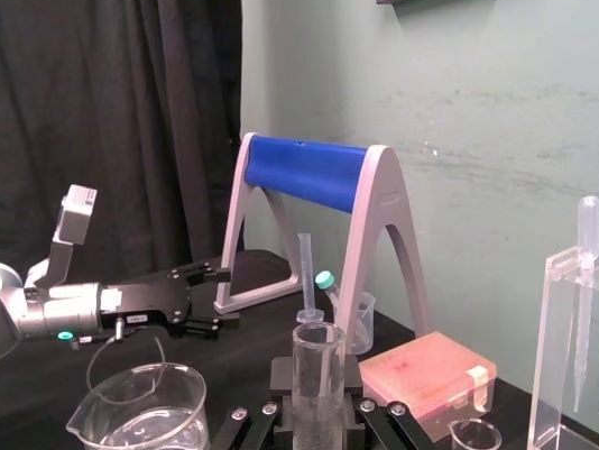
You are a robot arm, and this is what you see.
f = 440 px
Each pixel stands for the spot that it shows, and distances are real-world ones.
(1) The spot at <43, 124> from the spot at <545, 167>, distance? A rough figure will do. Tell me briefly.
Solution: About 1174 millimetres apart.
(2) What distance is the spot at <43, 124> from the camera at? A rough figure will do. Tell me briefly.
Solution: Depth: 1147 millimetres.
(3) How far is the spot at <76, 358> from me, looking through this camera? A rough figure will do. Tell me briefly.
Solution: Roughly 603 millimetres from the viewpoint.
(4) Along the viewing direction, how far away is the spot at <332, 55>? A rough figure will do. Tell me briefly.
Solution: Somewhere near 1055 millimetres.
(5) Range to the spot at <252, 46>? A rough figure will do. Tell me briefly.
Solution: Roughly 1381 millimetres from the viewpoint.
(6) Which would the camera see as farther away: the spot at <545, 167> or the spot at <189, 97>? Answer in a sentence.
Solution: My answer is the spot at <189, 97>.
